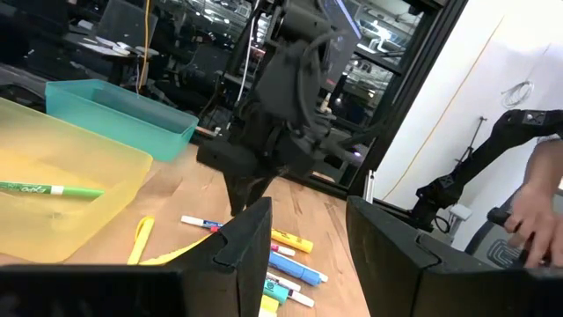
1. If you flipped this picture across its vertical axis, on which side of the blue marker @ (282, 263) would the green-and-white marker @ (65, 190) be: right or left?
Right.
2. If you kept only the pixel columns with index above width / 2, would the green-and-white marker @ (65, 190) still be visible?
No.
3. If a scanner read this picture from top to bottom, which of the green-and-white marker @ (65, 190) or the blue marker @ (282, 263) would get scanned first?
The green-and-white marker.
